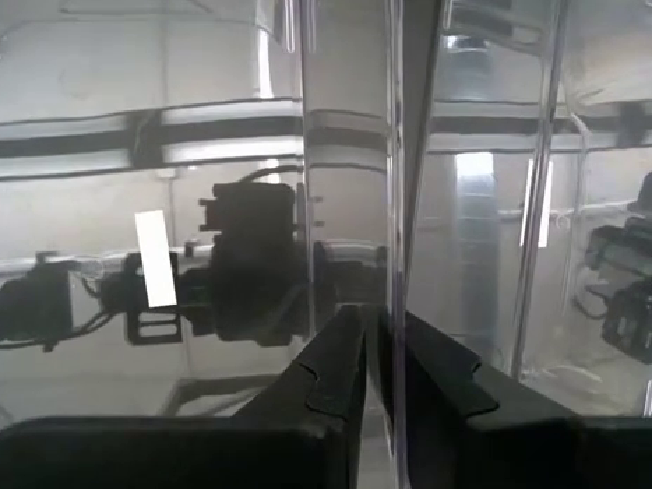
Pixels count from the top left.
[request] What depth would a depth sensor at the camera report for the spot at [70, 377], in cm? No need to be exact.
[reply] The distance between the lens and the spot at [70, 377] is 17 cm.
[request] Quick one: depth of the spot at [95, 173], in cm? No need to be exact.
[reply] In camera coordinates, the spot at [95, 173] has a depth of 16 cm.
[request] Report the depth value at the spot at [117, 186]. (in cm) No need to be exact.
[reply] From the lens, the spot at [117, 186] is about 16 cm away.
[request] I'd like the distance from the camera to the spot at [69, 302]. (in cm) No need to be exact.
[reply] Along the camera's viewing axis, the spot at [69, 302] is 16 cm out.
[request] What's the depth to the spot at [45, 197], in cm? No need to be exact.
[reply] The estimated depth of the spot at [45, 197] from the camera is 16 cm.
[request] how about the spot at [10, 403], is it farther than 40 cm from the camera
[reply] No
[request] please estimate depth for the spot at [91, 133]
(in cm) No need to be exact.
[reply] In this image, the depth of the spot at [91, 133] is roughly 16 cm.
